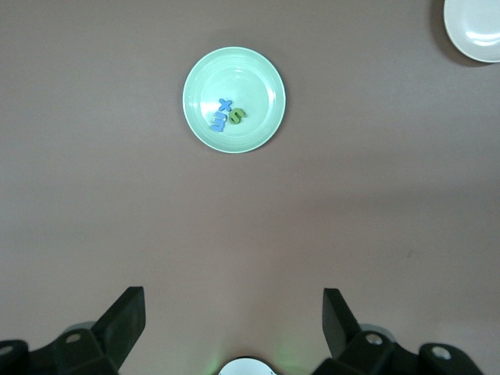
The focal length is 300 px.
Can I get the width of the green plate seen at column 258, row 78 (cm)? 20.1 cm
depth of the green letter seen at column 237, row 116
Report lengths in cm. 60.5 cm
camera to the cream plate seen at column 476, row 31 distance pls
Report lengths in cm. 55.9 cm
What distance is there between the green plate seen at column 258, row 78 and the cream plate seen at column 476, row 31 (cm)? 41.2 cm
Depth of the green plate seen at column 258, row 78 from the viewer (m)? 0.593 m
